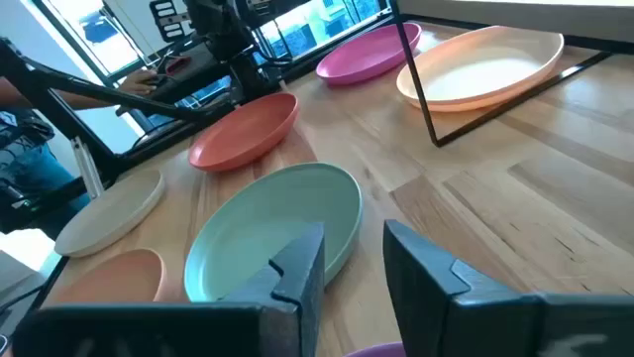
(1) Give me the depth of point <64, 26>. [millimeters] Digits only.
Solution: 2809
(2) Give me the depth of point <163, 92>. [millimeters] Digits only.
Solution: 962
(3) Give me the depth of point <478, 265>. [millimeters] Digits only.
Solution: 217
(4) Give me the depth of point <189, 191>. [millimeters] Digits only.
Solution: 492
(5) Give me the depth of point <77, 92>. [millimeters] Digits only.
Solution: 618
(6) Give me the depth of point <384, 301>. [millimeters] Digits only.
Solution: 225
